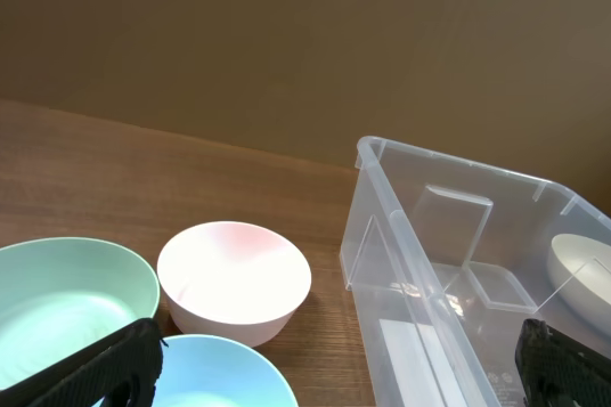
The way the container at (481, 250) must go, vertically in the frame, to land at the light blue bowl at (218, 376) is down.
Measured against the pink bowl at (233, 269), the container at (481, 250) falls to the right in the image.
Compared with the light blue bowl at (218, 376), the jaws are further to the right in the image.
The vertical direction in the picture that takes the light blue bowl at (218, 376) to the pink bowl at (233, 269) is up.
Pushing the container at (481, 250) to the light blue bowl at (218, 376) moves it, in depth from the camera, closer
